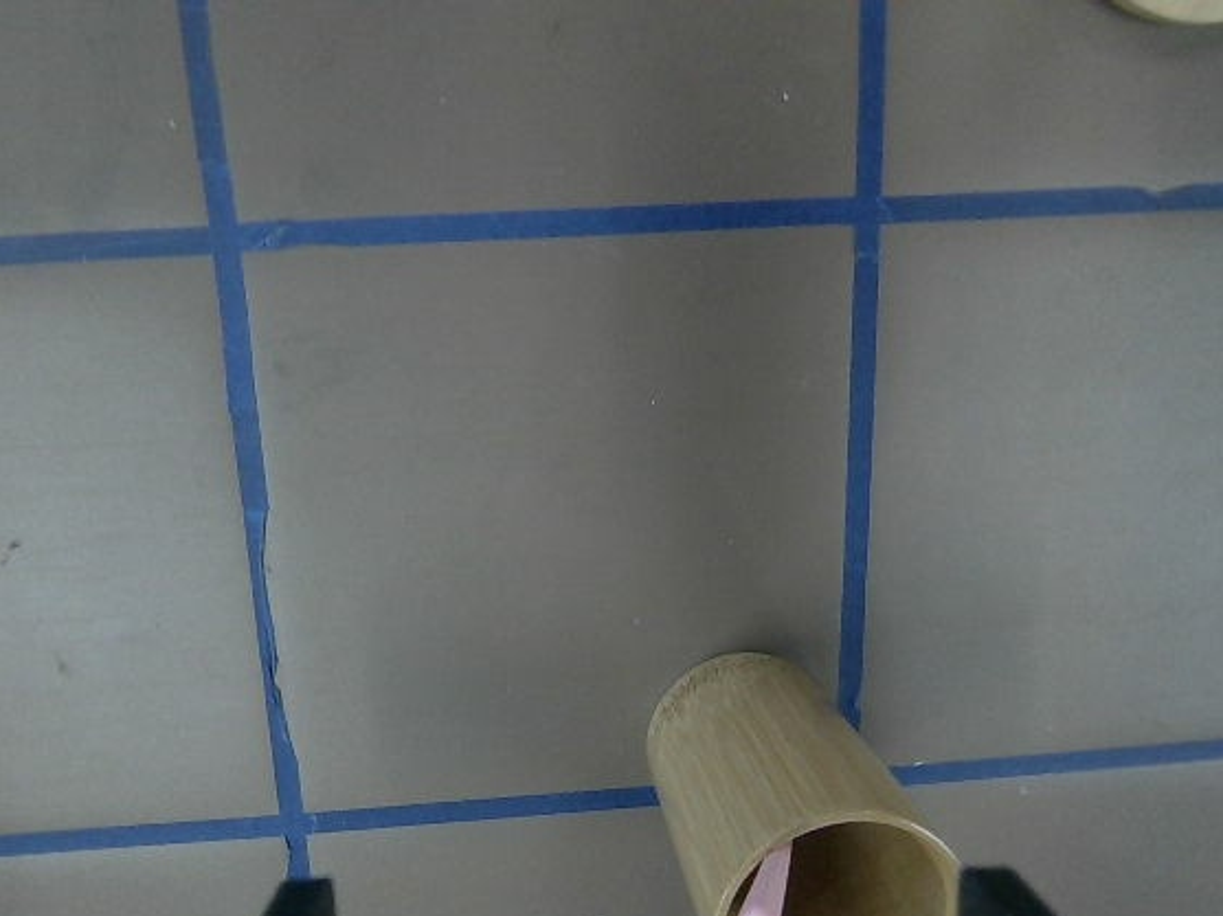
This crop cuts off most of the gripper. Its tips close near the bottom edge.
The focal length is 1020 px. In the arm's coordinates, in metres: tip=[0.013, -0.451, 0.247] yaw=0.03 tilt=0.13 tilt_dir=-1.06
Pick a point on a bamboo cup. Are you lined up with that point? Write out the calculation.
Bamboo cup: at (758, 763)
Going straight down, the gripper lands at: (555, 542)
Offset right in the picture ≈ 0.063 m
Offset up in the picture ≈ -0.060 m
Picture right, in the arm's axes = (cos(yaw), sin(yaw)) = (cos(0.03), sin(0.03)) = (1.000, 0.030)
Picture up, in the arm's axes = (-sin(yaw), cos(yaw)) = (-0.030, 1.000)
Move = offset right × picture right + offset up × picture up = 0.063 × (1.000, 0.030) + (-0.060) × (-0.030, 1.000) = (0.065, -0.058) m
Goal = tip + move = (0.013, -0.451) + (0.065, -0.058) = (0.078, -0.509) m
Length of the move = √(0.065² + (-0.058)²) = 0.087 m
Lined up (within 0.02 m)? 0.087 ≥ 0.02, so no
